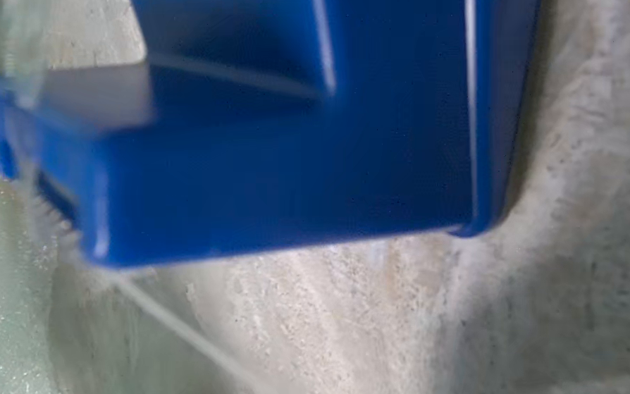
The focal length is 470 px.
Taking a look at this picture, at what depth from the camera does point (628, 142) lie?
6.9 cm

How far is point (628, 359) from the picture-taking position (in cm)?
7.4

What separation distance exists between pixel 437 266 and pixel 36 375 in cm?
37.1

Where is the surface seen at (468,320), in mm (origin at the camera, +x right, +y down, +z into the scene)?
(33, 25, 97)

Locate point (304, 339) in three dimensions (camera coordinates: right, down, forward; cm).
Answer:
(-0.2, 3.8, 13.7)

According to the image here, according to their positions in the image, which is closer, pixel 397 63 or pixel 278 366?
pixel 397 63

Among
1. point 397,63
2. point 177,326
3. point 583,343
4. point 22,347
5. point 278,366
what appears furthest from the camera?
point 22,347

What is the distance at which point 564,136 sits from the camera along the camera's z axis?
0.252ft

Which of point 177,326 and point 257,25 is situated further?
point 177,326

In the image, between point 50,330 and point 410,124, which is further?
point 50,330

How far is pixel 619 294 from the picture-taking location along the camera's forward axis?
7.4 centimetres

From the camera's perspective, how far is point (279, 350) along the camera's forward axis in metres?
0.146

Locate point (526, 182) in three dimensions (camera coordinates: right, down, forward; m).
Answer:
(0.039, -0.003, 0.084)

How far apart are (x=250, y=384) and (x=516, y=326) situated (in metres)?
0.099

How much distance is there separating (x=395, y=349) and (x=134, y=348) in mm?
156

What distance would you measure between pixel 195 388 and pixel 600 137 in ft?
0.545

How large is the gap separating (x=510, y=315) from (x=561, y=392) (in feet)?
0.052

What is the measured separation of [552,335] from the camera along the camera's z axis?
84mm

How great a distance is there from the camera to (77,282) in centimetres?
28.2

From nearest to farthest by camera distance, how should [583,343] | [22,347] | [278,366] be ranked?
[583,343] → [278,366] → [22,347]

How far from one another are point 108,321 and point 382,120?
0.229m

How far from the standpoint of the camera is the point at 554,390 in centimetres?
8.5

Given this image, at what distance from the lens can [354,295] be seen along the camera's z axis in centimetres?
12.1
